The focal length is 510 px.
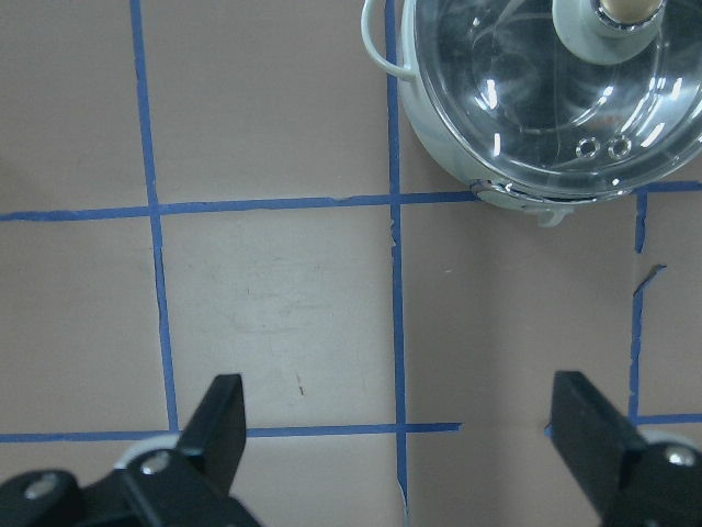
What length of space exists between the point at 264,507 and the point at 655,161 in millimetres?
496

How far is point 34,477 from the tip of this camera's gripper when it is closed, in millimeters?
97

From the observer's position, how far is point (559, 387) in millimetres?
138

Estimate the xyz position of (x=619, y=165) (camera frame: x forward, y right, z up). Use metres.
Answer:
(0.369, 0.187, 0.069)

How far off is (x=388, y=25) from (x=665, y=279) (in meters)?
0.36

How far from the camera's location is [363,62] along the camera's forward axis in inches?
19.04

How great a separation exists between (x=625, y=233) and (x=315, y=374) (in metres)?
0.34

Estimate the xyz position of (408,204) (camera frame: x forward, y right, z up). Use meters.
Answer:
(0.502, 0.047, 0.056)

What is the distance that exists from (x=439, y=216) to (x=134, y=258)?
0.31 meters

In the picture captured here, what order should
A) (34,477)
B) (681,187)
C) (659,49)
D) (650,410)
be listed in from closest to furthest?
(34,477) < (659,49) < (681,187) < (650,410)

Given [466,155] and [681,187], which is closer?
[466,155]

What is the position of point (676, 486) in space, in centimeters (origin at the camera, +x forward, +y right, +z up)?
(8.9, 5.5, -3.9)

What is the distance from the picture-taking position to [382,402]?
532mm

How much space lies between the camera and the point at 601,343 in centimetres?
51.8

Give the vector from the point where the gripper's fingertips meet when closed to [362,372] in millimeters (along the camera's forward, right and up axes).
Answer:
(369, -9, -76)

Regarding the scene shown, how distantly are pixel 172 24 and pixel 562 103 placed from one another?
14.27 inches

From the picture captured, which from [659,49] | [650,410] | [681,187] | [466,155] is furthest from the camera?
[650,410]

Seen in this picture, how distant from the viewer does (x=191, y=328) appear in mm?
525

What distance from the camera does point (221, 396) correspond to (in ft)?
0.42

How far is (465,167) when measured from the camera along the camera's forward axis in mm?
395

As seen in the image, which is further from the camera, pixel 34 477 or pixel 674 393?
pixel 674 393

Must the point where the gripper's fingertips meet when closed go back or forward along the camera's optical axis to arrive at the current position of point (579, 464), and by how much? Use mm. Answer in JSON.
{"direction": "back", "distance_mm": 33}

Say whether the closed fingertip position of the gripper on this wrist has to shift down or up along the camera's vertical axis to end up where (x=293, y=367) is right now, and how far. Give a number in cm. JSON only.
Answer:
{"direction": "down", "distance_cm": 7.0}

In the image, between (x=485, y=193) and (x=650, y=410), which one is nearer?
(x=485, y=193)

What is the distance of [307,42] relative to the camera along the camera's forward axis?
482 millimetres

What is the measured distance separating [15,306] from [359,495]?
0.41 meters

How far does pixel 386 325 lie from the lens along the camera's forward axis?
520 millimetres
